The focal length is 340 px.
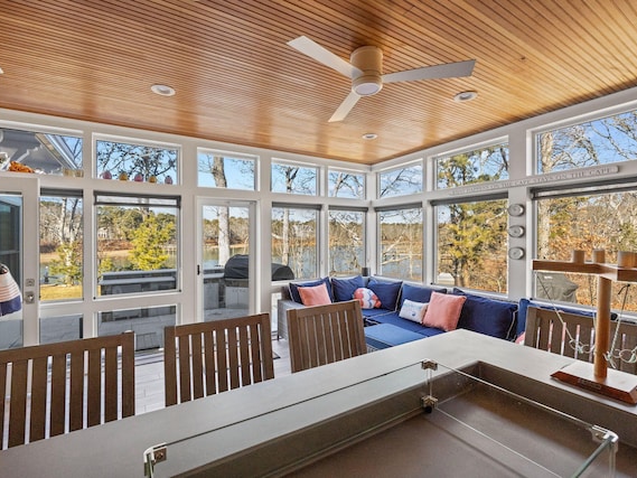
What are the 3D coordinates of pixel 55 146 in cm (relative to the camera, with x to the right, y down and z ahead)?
(-288, -102, 366)

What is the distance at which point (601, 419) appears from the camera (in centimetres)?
105

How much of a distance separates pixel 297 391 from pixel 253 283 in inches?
150

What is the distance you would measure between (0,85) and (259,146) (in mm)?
2653

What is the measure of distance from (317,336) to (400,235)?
3.94 meters

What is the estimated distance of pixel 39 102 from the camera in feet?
10.4

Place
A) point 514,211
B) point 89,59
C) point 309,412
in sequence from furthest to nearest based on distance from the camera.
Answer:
point 514,211
point 89,59
point 309,412

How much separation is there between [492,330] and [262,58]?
3382 millimetres

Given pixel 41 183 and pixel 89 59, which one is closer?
pixel 89 59

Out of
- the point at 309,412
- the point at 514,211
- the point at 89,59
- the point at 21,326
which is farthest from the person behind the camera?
the point at 514,211

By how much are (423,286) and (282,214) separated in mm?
2314

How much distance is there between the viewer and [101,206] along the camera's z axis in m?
3.87

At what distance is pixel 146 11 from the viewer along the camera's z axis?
1.92 meters

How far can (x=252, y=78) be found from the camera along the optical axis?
108 inches

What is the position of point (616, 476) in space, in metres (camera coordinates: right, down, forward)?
(0.76, 0.61, 0.88)

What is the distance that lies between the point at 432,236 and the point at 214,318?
130 inches

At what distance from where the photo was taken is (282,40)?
2.24 meters

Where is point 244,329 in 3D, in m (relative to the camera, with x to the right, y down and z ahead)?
(-0.36, 0.44, 1.64)

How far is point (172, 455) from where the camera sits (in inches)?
31.3

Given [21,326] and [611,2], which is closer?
[611,2]

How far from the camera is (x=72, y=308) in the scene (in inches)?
144

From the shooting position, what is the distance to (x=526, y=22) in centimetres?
207

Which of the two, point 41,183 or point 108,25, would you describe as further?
point 41,183
